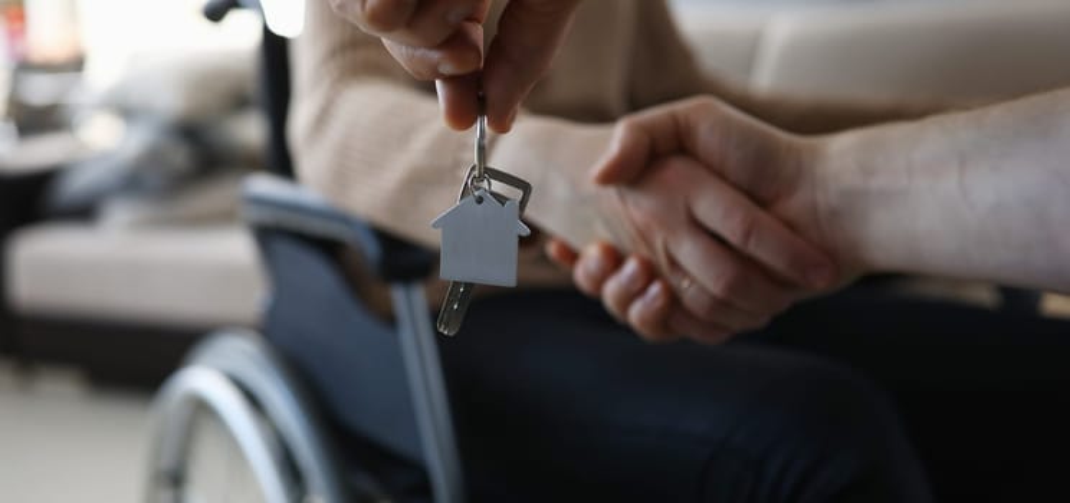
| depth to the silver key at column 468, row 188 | 55.9 cm. |
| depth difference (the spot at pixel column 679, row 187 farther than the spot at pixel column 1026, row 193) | 12.0 cm. |
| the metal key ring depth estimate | 57.8 cm. |
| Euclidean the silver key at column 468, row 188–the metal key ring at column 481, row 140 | 2.6 cm. |
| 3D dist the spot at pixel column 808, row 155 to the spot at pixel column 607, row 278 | 12.8 cm. |
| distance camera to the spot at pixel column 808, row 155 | 76.9 cm. |
